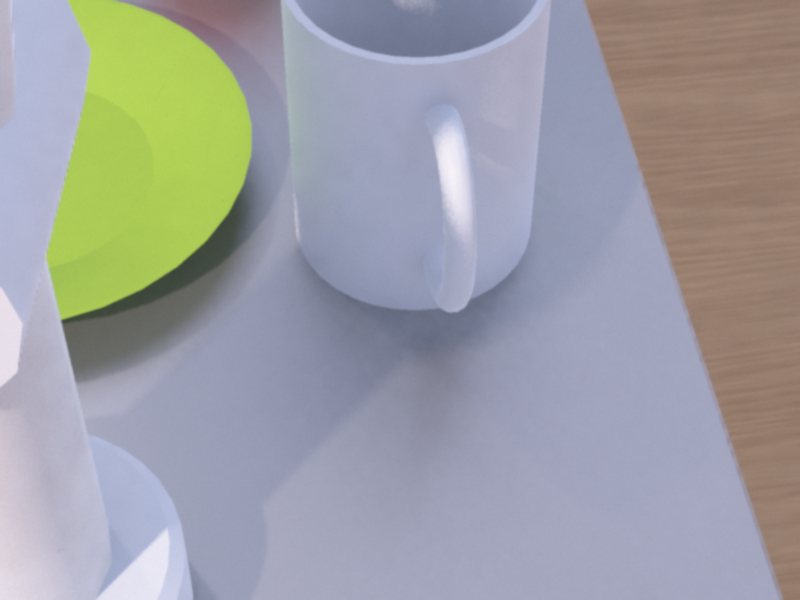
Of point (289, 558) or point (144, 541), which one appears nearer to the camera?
point (144, 541)

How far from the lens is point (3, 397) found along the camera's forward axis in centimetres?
39.6

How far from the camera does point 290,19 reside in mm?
526

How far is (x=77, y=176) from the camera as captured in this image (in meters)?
0.628

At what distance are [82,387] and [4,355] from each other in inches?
8.79

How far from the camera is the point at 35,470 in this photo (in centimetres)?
42.3

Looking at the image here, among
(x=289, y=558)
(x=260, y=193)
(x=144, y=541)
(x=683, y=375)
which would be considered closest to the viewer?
(x=144, y=541)

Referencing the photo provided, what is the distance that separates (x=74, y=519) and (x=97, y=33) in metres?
0.269

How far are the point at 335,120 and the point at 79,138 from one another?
0.474ft

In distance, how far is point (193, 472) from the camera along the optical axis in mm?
550

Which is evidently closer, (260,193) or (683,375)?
(683,375)

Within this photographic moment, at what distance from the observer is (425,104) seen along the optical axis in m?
0.519

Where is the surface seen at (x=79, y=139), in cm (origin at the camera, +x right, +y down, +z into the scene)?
(-11.9, -5.9, 64.0)

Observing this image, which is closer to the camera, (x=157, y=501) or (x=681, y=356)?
(x=157, y=501)

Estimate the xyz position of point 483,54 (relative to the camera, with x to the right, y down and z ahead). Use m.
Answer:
(0.025, -0.072, 0.510)

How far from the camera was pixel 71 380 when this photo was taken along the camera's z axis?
1.420 ft

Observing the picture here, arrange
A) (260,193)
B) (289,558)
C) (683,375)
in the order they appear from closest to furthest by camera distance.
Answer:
(289,558)
(683,375)
(260,193)

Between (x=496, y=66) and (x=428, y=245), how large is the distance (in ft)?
0.247

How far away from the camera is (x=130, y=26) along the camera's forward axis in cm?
66.3

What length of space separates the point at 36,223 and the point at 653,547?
252 mm

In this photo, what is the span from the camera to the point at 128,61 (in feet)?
2.157

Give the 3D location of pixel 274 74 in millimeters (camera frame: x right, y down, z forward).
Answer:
(-49, -87, 669)

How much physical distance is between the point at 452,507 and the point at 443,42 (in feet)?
0.551
